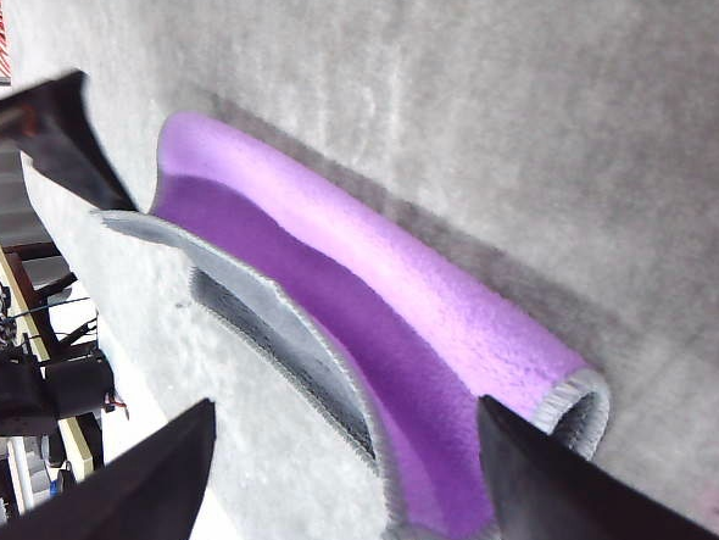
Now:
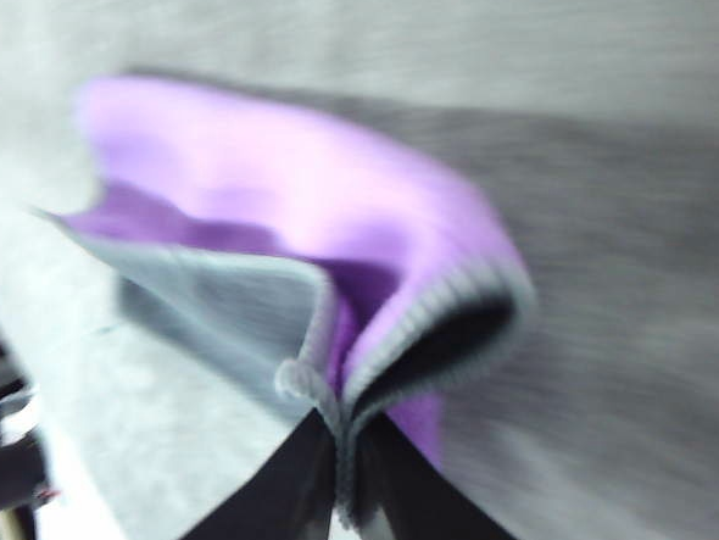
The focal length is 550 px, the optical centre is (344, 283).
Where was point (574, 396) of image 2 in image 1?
hidden
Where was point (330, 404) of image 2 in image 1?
moved
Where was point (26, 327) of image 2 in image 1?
[91, 261]
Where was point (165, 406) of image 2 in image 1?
[232, 368]
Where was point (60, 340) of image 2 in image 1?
[129, 284]
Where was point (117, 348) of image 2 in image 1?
[188, 310]
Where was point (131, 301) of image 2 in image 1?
[208, 287]
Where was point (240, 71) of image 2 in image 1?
[317, 140]
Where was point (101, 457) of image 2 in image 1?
[169, 388]
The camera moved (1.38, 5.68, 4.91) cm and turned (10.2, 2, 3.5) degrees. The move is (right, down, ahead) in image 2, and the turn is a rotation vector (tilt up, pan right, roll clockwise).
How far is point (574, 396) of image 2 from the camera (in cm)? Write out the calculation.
Match in image 1: hidden, so can't triangulate
Depth by eye ≈ 11.2 cm
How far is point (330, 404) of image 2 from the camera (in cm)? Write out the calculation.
Match in image 1: it moved, so can't triangulate
Depth by eye ≈ 10.9 cm
